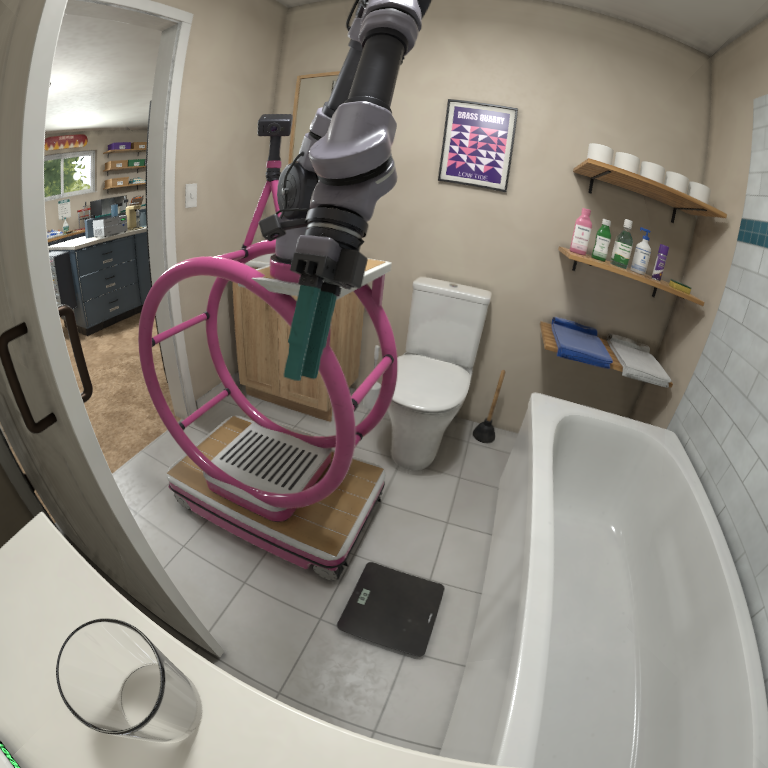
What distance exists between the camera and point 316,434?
73.18 inches

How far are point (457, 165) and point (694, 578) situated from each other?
193.2cm

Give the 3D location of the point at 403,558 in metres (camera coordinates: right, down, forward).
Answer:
(0.074, 0.664, 1.260)

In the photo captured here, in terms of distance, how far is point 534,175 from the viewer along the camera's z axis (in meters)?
1.402

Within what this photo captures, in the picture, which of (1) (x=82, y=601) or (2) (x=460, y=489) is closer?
(1) (x=82, y=601)

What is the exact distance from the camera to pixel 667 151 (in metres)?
1.081

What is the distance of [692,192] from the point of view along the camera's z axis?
3.210 ft

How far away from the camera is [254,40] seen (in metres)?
1.203

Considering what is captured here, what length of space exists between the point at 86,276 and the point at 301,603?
10.510ft

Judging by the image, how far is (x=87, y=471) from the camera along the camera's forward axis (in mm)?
396

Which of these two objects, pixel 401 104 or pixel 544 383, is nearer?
pixel 401 104

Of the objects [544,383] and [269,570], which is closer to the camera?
[269,570]

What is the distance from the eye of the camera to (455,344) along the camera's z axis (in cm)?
173.5

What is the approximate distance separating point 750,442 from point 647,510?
1.728 feet

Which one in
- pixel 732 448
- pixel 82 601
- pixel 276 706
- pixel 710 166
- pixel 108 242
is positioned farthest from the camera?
pixel 108 242

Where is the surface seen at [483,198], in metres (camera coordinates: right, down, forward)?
(0.481, -0.897, 1.539)

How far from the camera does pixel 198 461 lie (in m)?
1.148

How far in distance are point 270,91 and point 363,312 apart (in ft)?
4.818

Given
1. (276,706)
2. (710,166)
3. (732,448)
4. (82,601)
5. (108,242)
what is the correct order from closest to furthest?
(276,706) < (82,601) < (732,448) < (710,166) < (108,242)

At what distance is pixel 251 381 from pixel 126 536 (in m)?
1.561

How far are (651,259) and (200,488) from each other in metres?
2.251

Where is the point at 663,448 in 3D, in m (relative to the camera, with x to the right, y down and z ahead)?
(1.097, 0.253, 1.101)

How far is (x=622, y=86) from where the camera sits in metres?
1.013
